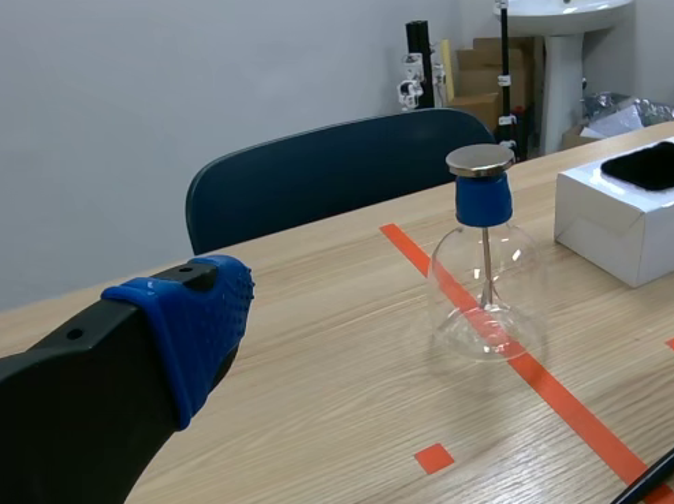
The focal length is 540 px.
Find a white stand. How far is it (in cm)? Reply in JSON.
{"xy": [563, 82], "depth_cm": 234.0}
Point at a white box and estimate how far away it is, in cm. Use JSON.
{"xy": [636, 232], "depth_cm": 45.4}
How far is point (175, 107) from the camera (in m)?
1.350
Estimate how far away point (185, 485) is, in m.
0.345
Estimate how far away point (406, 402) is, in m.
0.390
